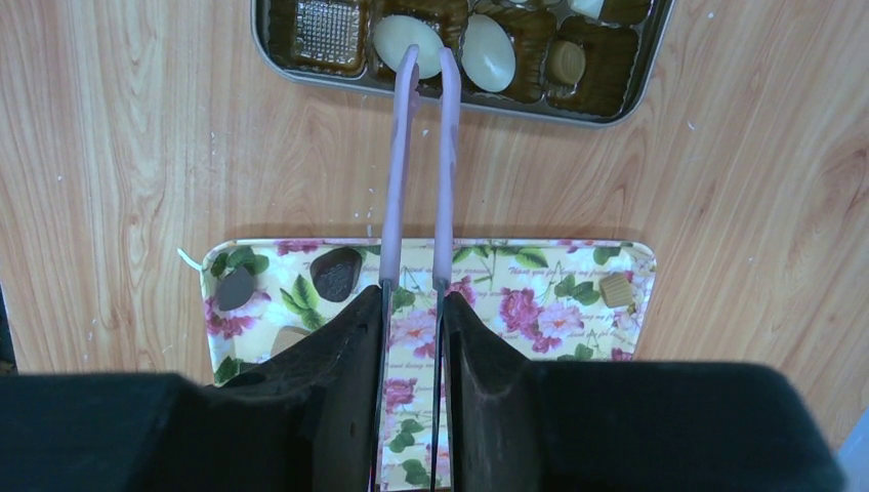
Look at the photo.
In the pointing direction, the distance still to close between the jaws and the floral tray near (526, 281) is 0.094 m.
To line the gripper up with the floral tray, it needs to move 0.072 m right.
